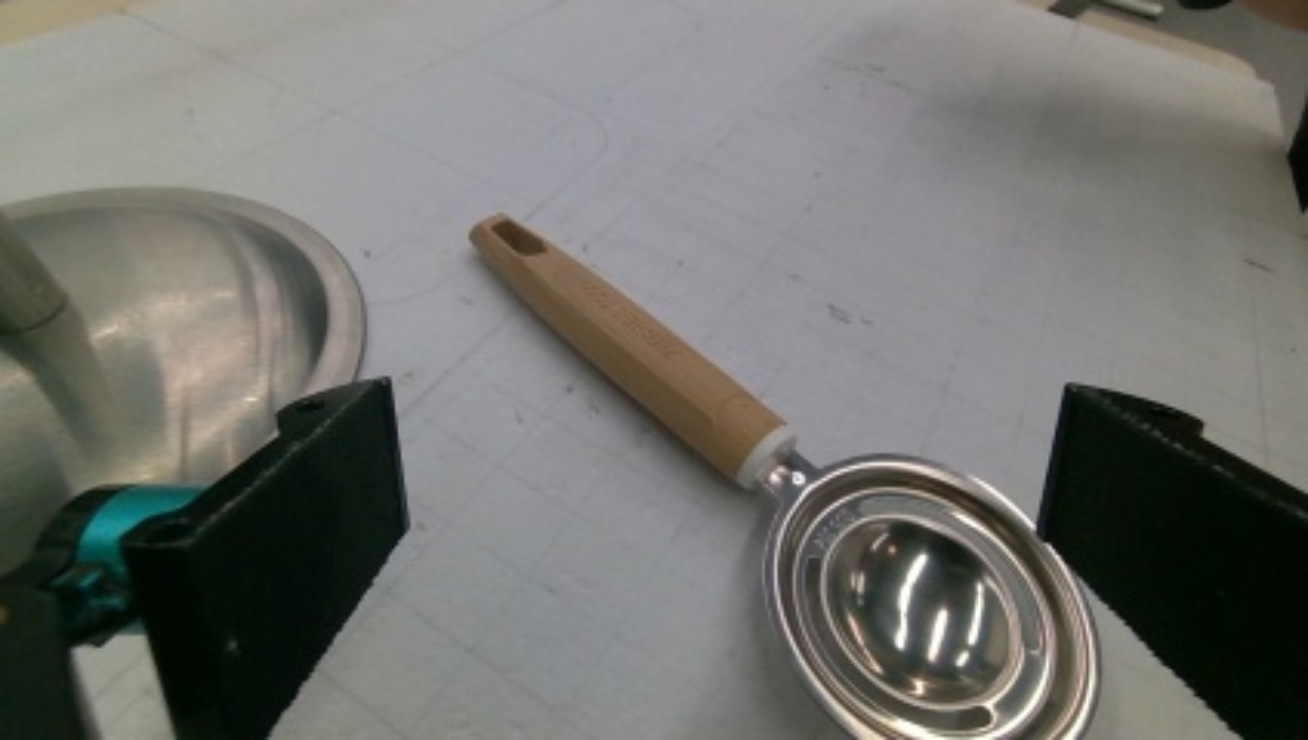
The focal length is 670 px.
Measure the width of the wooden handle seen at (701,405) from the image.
Approximately 1.9 centimetres
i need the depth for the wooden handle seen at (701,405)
Approximately 16.9 centimetres
